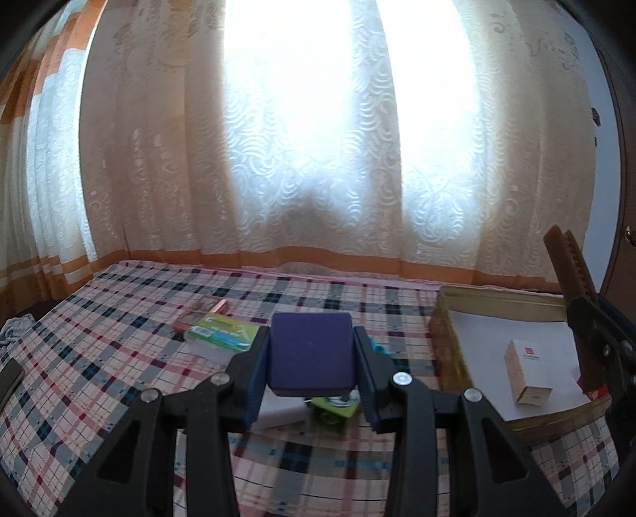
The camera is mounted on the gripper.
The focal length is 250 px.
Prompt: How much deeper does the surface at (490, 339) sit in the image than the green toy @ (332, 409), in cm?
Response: 8.4 centimeters.

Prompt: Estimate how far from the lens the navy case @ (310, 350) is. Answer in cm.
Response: 10.3 centimeters.

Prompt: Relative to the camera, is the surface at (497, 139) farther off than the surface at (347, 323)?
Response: Yes.

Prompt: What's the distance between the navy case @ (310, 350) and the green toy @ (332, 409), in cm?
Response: 8.0 centimeters.

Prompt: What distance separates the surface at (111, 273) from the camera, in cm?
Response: 41.5 centimeters.

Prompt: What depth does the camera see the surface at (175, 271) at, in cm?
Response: 42.6 centimeters.

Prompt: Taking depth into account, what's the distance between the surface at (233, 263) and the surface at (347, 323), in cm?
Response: 35.7 centimeters.

